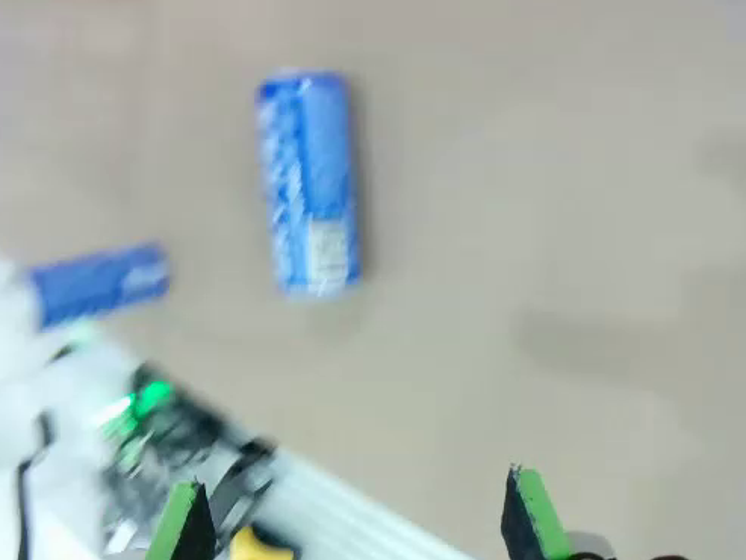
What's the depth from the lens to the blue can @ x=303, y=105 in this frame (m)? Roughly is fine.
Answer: 0.30m
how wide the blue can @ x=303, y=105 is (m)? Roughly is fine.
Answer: 0.05m
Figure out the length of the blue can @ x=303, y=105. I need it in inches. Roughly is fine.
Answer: 5in
